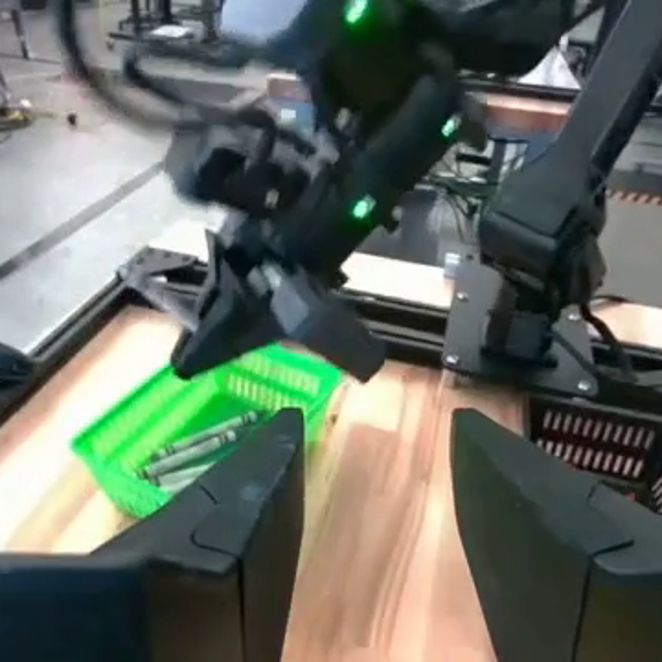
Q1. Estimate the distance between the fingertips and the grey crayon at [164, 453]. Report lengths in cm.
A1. The gap is 33.0 cm.

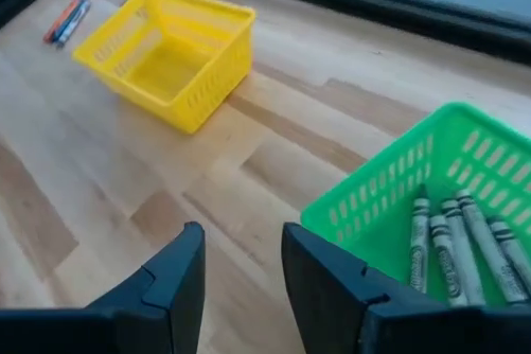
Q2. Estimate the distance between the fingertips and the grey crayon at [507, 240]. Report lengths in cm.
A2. The gap is 16.9 cm.

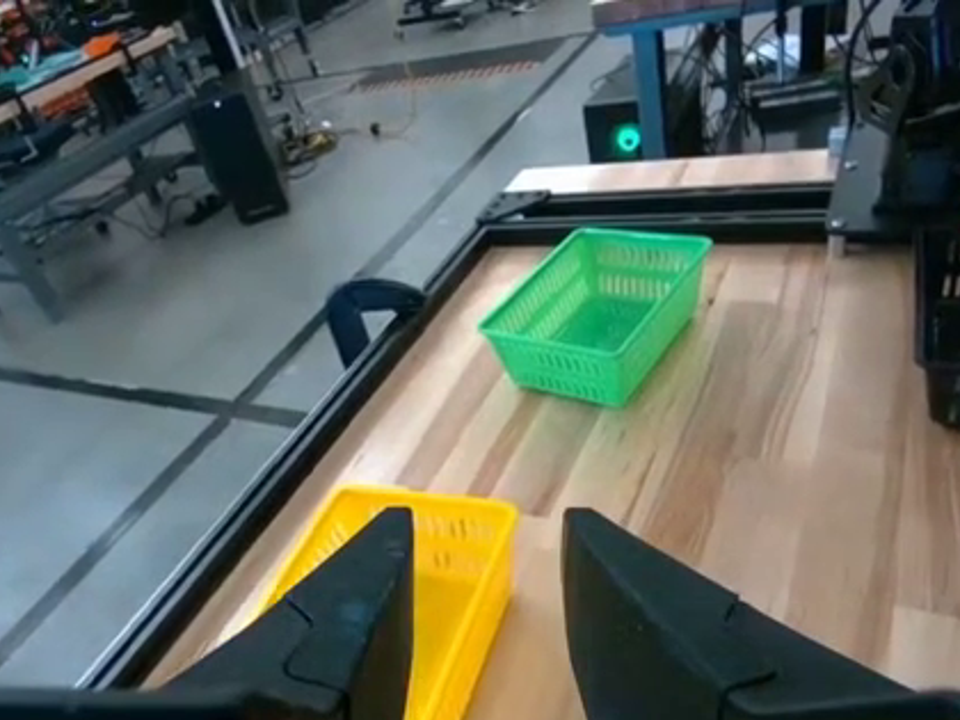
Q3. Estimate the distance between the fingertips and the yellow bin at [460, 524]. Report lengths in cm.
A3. The gap is 29.0 cm.

